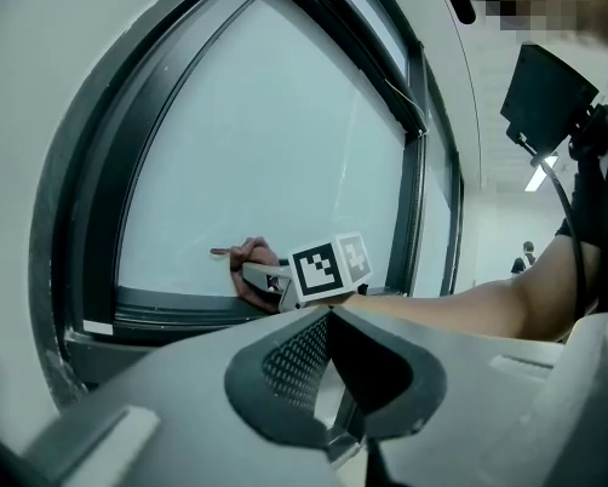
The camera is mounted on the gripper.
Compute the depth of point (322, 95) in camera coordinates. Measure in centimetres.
It's 37.8 cm away.
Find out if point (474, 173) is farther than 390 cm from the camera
No
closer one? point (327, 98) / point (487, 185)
Point (327, 98) is in front.
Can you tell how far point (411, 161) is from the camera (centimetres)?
Estimated at 69.1 cm.
